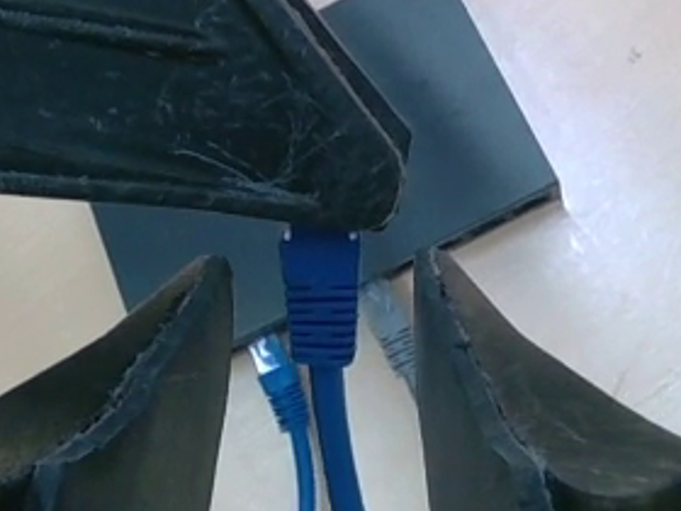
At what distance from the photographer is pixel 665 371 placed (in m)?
0.32

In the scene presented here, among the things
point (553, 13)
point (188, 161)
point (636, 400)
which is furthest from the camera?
point (553, 13)

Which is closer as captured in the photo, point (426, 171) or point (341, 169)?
point (341, 169)

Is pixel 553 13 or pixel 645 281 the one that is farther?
pixel 553 13

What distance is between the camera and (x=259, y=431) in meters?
0.35

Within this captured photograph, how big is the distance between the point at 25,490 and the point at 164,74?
77 millimetres

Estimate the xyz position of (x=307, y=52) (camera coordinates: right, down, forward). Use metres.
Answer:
(-0.005, -0.028, 0.132)

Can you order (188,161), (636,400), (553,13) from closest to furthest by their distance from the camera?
(188,161) < (636,400) < (553,13)

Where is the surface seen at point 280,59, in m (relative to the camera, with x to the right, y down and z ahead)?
(-0.008, -0.027, 0.132)

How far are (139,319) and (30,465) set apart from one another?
0.04 metres

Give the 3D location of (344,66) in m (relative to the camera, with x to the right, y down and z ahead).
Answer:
(0.001, -0.028, 0.141)

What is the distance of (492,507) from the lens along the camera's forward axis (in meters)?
0.07

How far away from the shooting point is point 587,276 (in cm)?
33.2

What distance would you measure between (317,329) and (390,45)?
0.671 feet

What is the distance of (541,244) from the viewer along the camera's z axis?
1.108 feet

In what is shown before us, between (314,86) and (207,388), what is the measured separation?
43mm

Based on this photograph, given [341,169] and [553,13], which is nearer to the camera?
[341,169]

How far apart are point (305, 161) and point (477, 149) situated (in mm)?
195

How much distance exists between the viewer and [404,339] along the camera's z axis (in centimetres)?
32.8

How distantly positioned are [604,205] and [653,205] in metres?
0.02

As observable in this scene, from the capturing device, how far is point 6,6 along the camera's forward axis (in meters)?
0.12

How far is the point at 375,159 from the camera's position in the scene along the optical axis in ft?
0.46

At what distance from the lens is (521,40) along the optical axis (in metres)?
0.35
